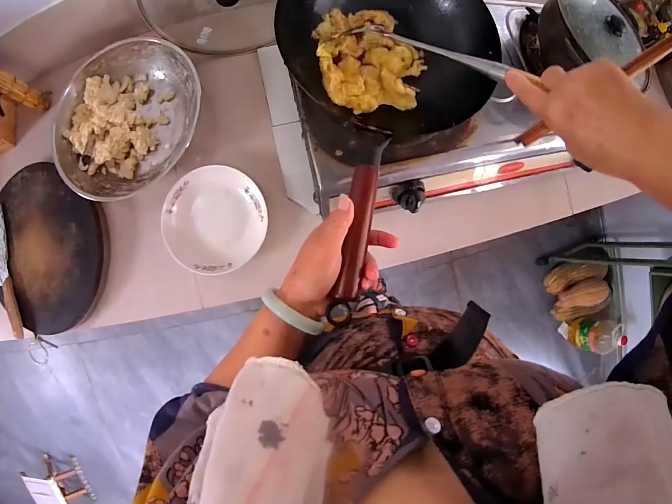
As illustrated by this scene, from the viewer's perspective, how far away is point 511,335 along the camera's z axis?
1343 millimetres

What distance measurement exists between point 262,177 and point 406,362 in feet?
1.424

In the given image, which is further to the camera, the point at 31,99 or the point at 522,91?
the point at 31,99

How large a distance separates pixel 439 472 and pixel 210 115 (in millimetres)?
716

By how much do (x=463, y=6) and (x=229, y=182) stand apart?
46.9cm

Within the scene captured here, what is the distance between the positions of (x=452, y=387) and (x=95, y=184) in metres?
0.648

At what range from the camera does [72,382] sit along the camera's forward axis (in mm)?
1136

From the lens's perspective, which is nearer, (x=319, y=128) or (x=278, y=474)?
(x=278, y=474)

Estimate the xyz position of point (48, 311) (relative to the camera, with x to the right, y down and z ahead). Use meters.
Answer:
(-0.537, 0.124, 0.533)

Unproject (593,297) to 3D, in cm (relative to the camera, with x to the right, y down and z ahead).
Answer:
(103.3, 20.3, 120.8)

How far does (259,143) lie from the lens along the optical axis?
63.4cm

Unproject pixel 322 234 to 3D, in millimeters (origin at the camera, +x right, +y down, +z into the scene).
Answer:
(-13, -18, 377)

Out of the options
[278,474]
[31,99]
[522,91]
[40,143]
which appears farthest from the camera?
[40,143]

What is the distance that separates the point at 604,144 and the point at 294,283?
305 mm

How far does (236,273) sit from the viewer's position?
60.5cm

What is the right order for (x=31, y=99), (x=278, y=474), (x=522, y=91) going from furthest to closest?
(x=31, y=99) > (x=522, y=91) > (x=278, y=474)

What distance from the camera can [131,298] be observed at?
61.3 centimetres

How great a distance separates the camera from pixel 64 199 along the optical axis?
53.5 cm

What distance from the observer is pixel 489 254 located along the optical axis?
1319mm

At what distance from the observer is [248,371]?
0.761 ft

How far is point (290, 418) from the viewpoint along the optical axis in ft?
0.646

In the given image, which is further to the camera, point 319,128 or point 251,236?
point 251,236

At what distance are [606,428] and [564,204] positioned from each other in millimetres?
695
